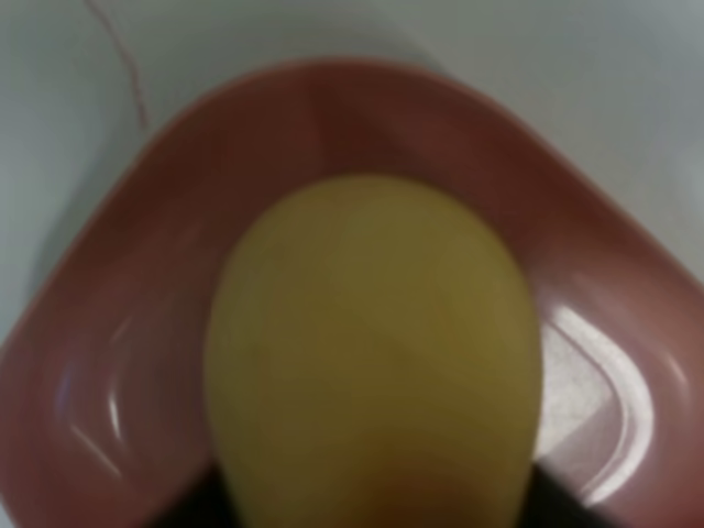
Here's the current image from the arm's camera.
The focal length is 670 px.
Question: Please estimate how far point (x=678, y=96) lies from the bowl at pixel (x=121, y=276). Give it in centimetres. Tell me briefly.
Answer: roughly 11.0 cm

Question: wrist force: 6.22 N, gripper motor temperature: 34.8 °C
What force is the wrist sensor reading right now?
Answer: 6.22 N

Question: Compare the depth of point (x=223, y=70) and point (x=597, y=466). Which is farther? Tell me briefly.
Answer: Point (x=597, y=466) is the more distant one.

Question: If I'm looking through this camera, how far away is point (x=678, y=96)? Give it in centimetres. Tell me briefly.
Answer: Approximately 11.8 cm.

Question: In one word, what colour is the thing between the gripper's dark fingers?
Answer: Yellow

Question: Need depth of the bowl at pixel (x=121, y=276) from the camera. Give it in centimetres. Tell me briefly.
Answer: Approximately 13.6 cm.

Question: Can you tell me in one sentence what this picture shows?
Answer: A blurry close-up of a smooth, rounded yellow object over a shiny reddish dish on a pale surface, with dark gripper tips at the bottom edge.

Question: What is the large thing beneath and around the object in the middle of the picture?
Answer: A shiny reddish bowl or dish

